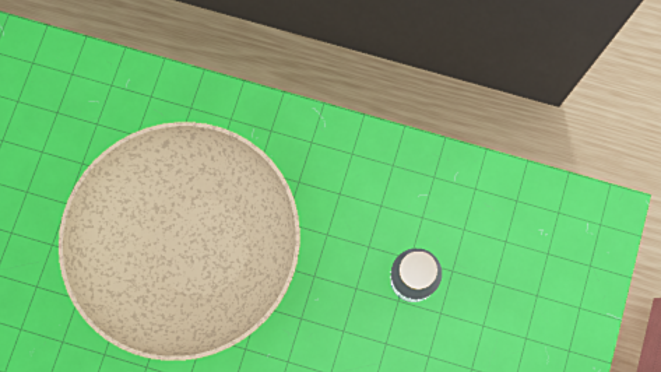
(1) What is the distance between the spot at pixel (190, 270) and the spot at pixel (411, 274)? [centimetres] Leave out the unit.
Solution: 23.5
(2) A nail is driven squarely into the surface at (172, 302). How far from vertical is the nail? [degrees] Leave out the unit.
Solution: 31
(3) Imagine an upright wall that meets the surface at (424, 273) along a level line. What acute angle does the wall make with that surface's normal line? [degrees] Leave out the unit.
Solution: 0
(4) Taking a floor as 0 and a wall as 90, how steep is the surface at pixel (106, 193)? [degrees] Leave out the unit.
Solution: 51
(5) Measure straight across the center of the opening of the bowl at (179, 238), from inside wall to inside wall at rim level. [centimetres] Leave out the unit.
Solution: 20.6
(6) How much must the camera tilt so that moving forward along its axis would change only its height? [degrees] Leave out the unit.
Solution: 15
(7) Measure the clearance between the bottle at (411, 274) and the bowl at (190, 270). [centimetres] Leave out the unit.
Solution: 8.3
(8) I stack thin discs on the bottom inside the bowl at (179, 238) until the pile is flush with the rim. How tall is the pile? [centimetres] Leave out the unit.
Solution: 5.8
